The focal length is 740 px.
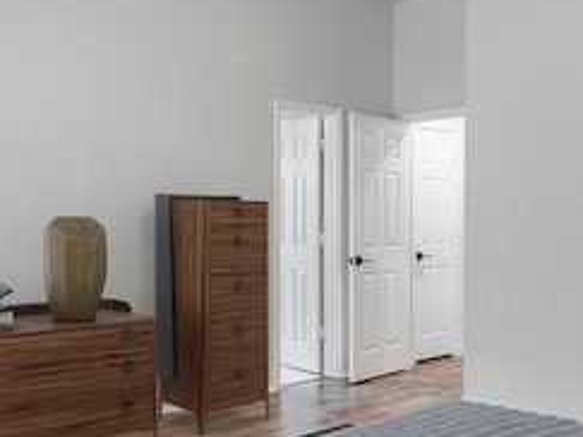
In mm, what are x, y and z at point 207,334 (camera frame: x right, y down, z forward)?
(-493, 663, 4180)

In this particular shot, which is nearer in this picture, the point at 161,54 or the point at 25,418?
the point at 25,418

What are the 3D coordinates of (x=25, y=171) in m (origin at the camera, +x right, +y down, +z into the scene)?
(-1.42, -0.25, 3.77)

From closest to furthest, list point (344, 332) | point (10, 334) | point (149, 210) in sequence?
point (10, 334) < point (149, 210) < point (344, 332)

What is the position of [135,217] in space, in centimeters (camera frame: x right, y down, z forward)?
(-94, -1, 431)

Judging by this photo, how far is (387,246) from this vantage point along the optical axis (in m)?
6.06

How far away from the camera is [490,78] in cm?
482

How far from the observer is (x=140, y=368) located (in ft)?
11.7

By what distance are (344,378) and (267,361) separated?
48.8 inches

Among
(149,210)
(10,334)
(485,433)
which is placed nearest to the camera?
(485,433)

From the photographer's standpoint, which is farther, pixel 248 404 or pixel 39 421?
pixel 248 404

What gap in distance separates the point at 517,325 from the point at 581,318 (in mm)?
362

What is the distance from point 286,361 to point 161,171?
2263 millimetres

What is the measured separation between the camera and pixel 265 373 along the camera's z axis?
453 cm

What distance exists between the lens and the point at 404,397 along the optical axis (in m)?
5.34

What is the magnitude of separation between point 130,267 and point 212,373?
0.78 meters

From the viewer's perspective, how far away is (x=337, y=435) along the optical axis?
2203 millimetres

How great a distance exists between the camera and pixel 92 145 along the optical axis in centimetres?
409

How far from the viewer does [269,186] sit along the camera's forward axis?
511 cm

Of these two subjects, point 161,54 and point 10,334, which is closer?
point 10,334

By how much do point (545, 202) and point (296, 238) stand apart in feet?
6.31

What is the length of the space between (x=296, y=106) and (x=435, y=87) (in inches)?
49.0

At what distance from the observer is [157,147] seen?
443 centimetres
